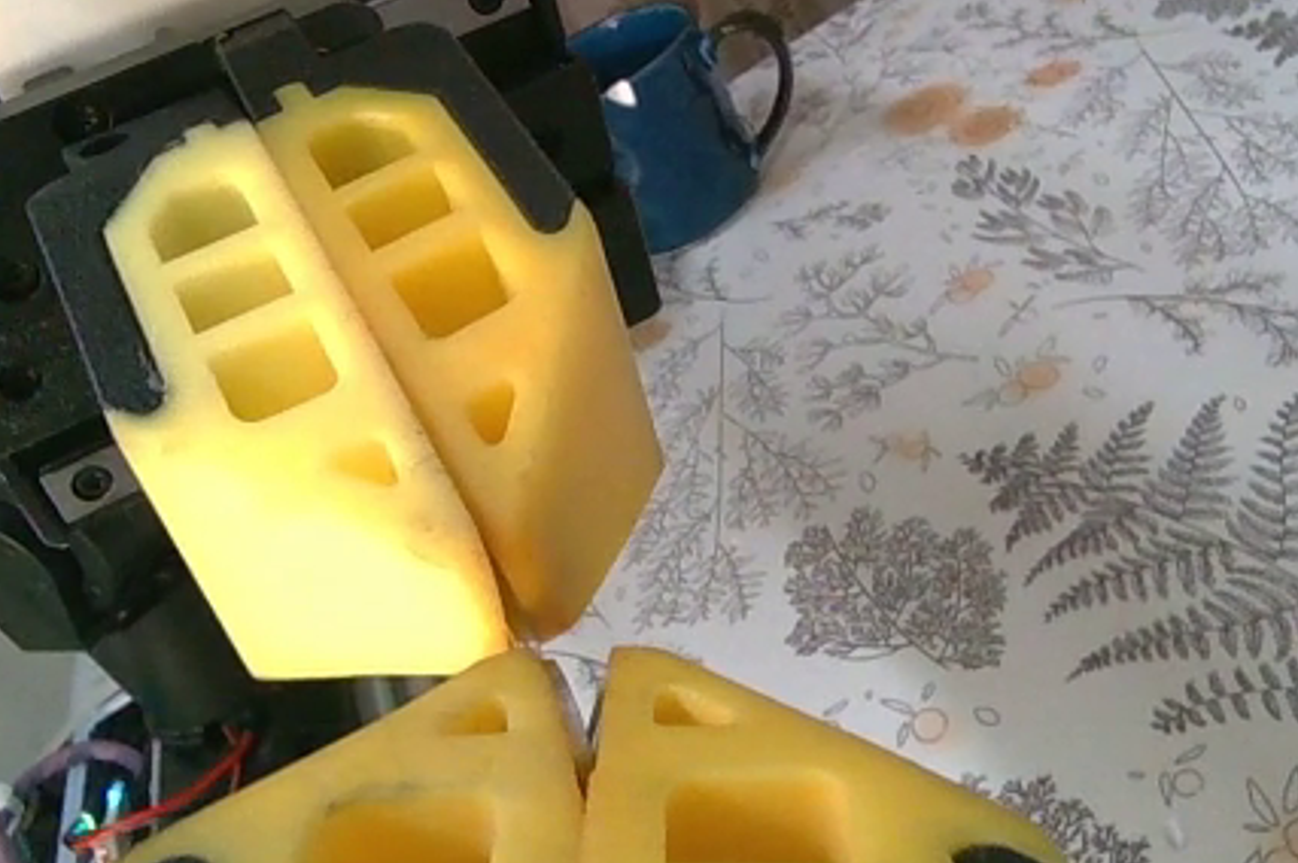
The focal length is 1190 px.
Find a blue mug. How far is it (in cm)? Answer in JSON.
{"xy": [679, 120], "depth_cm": 49.5}
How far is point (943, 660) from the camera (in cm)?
29.7
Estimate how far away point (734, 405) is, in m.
0.42
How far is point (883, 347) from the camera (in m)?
0.41
